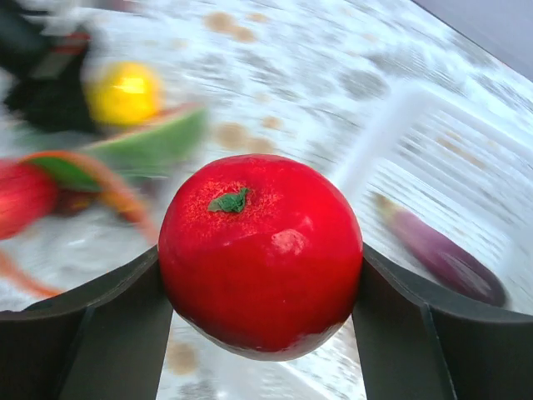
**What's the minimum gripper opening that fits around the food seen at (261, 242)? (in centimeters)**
I'd estimate 7.1 cm.

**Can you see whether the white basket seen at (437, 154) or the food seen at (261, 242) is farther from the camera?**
The white basket sits farther back.

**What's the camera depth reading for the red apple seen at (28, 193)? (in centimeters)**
26.5 cm, roughly.

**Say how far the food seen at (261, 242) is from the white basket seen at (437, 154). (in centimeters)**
I get 39.9 cm.

